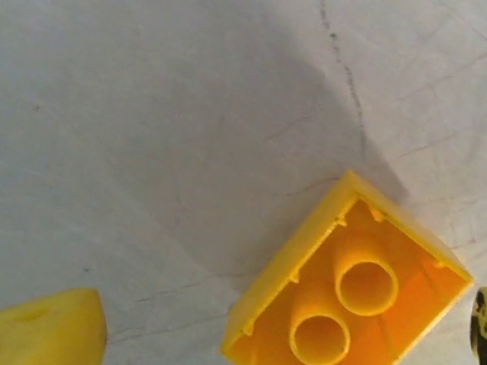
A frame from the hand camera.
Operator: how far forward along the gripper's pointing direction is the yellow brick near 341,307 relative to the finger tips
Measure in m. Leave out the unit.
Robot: 0.013
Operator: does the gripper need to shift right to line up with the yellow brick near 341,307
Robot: yes
